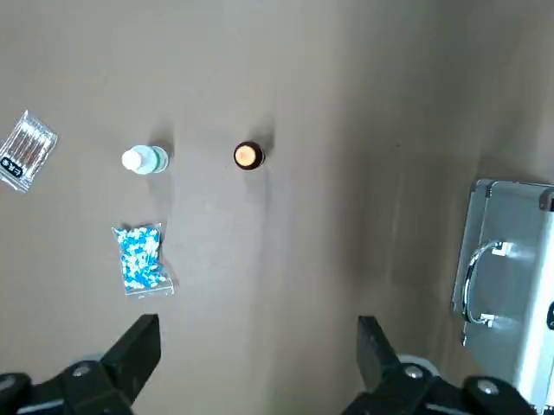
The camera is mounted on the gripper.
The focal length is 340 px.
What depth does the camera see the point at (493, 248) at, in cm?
41.7 centimetres

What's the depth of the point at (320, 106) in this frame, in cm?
57.1 centimetres

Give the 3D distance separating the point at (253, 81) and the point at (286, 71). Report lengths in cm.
5.8 centimetres

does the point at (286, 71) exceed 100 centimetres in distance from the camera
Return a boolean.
False

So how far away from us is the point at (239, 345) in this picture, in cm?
64.3 centimetres

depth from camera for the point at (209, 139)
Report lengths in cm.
58.5 centimetres

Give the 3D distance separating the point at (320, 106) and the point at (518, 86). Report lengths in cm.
33.1 centimetres

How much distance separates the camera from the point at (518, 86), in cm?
55.7 centimetres

